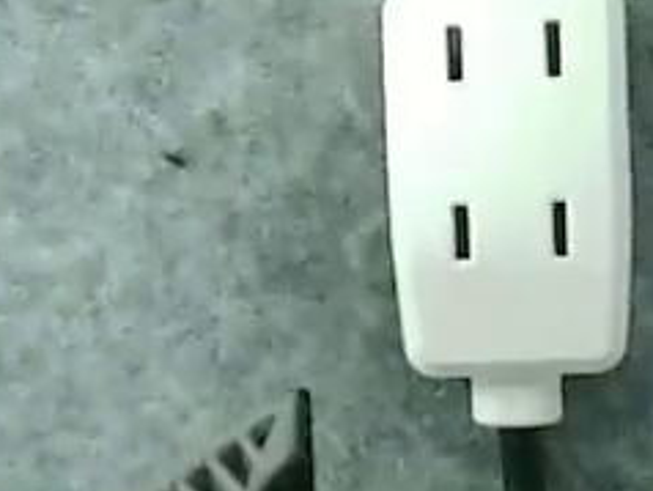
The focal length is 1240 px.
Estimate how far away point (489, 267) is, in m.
0.151
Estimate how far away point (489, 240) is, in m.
0.151
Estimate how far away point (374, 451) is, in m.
0.168
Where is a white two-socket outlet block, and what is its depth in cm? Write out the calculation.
Pixel: (506, 67)
Opposite edges: (392, 207), (630, 197)
Size in pixels = sqrt((630 - 392)^2 + (207 - 197)^2) = 238 px
Real size ≈ 2.9 cm
Depth = focal length * real size / size in pixels = 1240 * 2.9 / 238 = 15.1 cm
